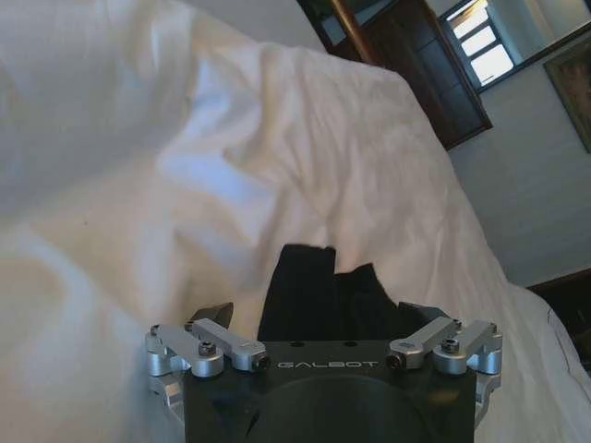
For this image, determine the depth of the surface at [475, 39].

Roughly 107.3 inches

How far off is the surface at [171, 82] from the surface at [368, 135]?

Roughly 16.0 inches

Please tell me the depth of the surface at [574, 266] as seen from the camera.

Roughly 118.4 inches

Distance of the surface at [199, 85] from the lens?

Roughly 10.4 inches

Need to know if the surface at [368, 135] is further from the camera than the surface at [171, 82].

Yes

Distance to the surface at [474, 39] exceeds distance to the surface at [299, 43] by how much?

Roughly 63.3 inches

